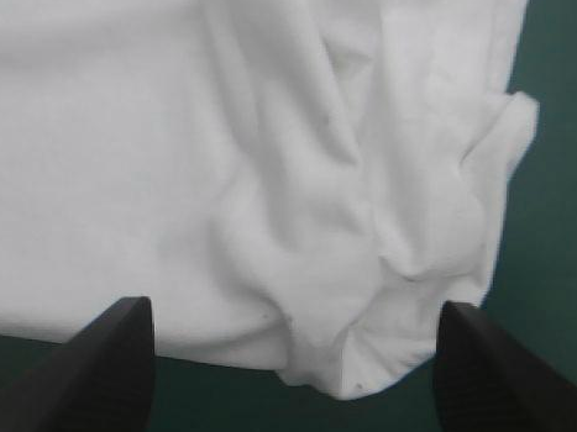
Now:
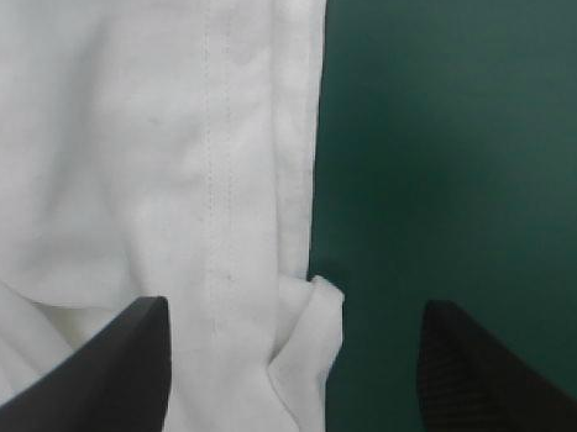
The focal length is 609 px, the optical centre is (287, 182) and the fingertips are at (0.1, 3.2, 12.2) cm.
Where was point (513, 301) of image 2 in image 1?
out of view
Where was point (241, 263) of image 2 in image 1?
[458, 69]
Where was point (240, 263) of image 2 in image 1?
[457, 68]
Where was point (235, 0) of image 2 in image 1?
out of view
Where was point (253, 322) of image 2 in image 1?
[460, 117]
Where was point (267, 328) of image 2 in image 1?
[469, 125]
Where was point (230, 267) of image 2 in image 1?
[449, 66]
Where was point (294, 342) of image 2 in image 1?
[490, 139]
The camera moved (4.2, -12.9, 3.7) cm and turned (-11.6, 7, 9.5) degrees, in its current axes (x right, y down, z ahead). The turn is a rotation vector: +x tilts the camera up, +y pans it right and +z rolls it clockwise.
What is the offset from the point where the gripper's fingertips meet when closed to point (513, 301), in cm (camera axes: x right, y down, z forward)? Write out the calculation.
Match in image 1: out of view, so can't triangulate
Depth ≈ 19.9 cm
Right of the camera = (x - centre x) · depth / focal length = (513 - 287) · 19.9 / 609 = 7.4 cm
Down from the camera = (y - centre y) · depth / focal length = (301 - 182) · 19.9 / 609 = 3.9 cm
Offset = (right, down, depth) - fingertips = (7.4, 3.9, 19.9) - (0.1, 3.2, 12.2) = (7.3, 0.7, 7.7) cm
Between the fingers? no
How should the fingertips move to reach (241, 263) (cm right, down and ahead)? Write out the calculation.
Match in image 1: (458, 69)
Lens distortion: small
With the camera's turn undone = (458, 69) rotated by (11.6, -7, -9.5) degrees = (356, -83)
Parallax in y = -83 - 263 = -346 px
Pixels from centre = -83 - 182 = -265 px
Depth = (focal length · move down - pixels from centre · move ahead) / parallax = (609 · (-12.9) - (-265) · 3.7) / (-346) = (-7856.1 - (-980.5)) / (-346) = -6875.6 / (-346) = 19.9 cm
Right of the camera = (x - centre x) · depth / focal length = (241 - 287) · 19.9 / 609 = -1.5 cm
Down from the camera = (y - centre y) · depth / focal length = (263 - 182) · 19.9 / 609 = 2.6 cm
Offset = (right, down, depth) - fingertips = (-1.5, 2.6, 19.9) - (0.1, 3.2, 12.2) = (-1.6, -0.6, 7.7) cm
Between the fingers? no
